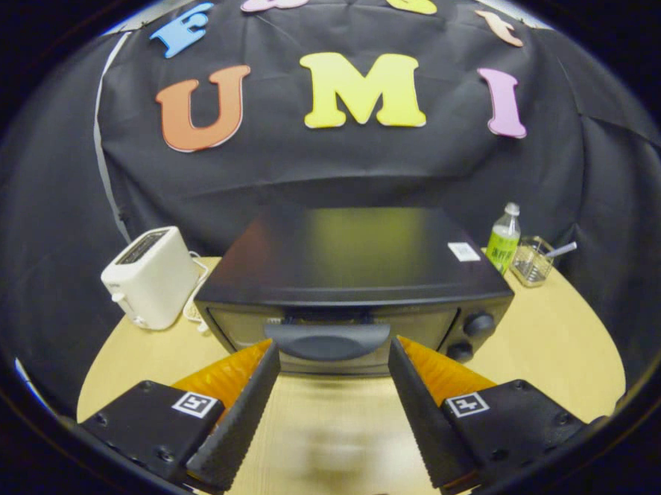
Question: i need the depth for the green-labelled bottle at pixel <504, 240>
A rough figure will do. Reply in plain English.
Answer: Estimated at 363 mm.

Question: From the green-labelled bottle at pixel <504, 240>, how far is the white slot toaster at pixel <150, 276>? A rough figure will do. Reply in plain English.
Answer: The distance is about 671 mm.

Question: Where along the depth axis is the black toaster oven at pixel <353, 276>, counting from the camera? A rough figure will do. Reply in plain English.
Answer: It's about 222 mm away.

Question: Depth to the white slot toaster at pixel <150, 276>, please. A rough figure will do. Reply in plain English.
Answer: Its depth is about 358 mm.

